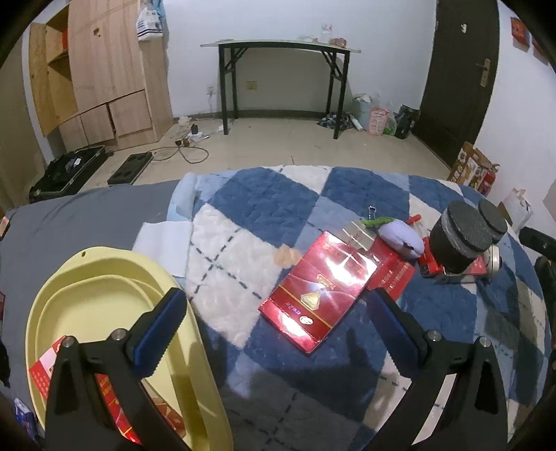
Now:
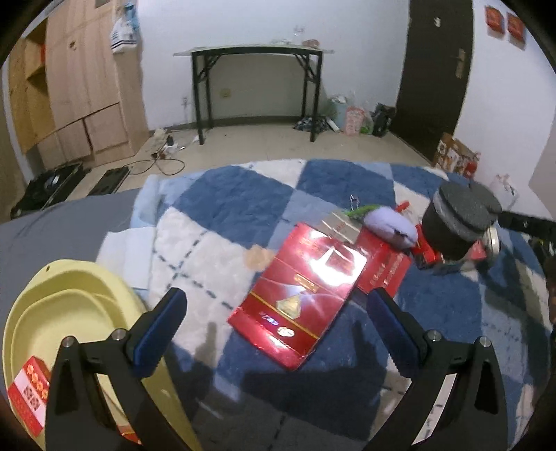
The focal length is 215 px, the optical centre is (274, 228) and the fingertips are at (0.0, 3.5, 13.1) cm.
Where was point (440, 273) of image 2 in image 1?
[441, 283]
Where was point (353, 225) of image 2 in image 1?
[368, 234]
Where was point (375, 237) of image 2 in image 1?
[386, 247]
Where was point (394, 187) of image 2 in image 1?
[409, 199]
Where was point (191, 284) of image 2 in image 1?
[225, 275]
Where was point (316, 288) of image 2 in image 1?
[333, 286]
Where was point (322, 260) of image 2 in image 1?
[340, 264]
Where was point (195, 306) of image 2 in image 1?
[227, 294]
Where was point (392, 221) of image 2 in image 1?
[402, 234]
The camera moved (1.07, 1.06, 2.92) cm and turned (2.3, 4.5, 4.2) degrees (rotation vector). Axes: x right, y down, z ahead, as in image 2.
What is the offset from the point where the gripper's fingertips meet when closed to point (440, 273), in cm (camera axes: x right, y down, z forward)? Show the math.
In image 1: (441, 283)
Lens distortion: too large to triangulate
Depth by eye ≈ 17.2 cm
Right of the camera ≈ 17.5 cm
Down from the camera ≈ 4.7 cm
From the fingertips = (right, down, depth) − fingertips = (17.5, 4.7, 17.2) − (0.0, 3.5, 13.1) = (17.5, 1.2, 4.1) cm
Between the fingers? no
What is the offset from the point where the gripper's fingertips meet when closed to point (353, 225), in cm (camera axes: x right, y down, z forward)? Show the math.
In image 1: (368, 234)
Lens distortion: small
Without the rotation = (368, 234) rotated by (-2.3, -4.5, -4.2) degrees = (349, 236)
Parallax in y = 236 − 225 = 11 px
Pixels from centre = 236 − 228 = 8 px
Depth = (focal length × move down − pixels from centre × move ahead) / parallax = (215 × 1.06 − 8 × 2.92) / 11 = (227.9 − 23.36) / 11 = 204.54 / 11 = 18.6 cm
Right of the camera ≈ 7.2 cm
Down from the camera ≈ -0.3 cm
From the fingertips = (right, down, depth) − fingertips = (7.2, -0.3, 18.6) − (0.0, 3.5, 13.1) = (7.2, -3.8, 5.5) cm
Between the fingers? no
